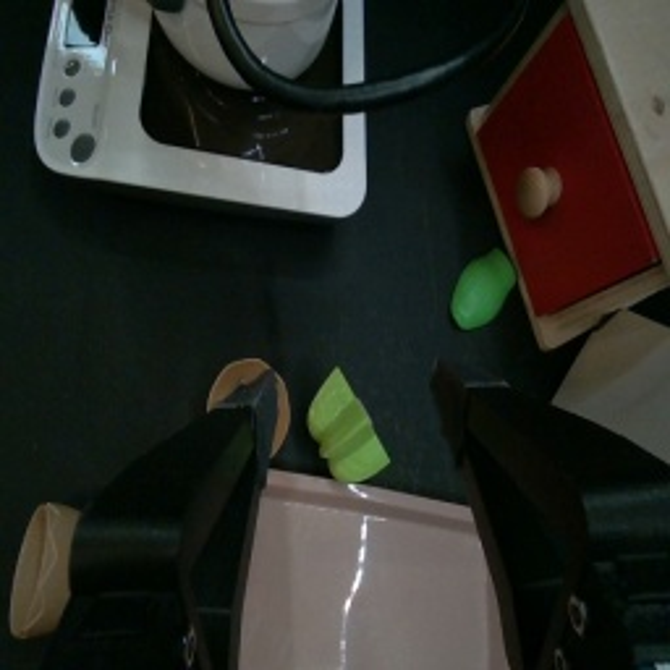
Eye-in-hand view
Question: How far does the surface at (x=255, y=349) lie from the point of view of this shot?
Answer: About 9.4 inches

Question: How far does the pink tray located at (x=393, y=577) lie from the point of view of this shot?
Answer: About 9.2 inches

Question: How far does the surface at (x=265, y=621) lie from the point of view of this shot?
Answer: About 8.3 inches

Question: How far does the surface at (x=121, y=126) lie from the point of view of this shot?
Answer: About 8.4 inches

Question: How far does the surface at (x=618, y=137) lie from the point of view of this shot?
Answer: About 8.1 inches

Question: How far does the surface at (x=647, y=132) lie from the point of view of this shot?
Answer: About 7.9 inches

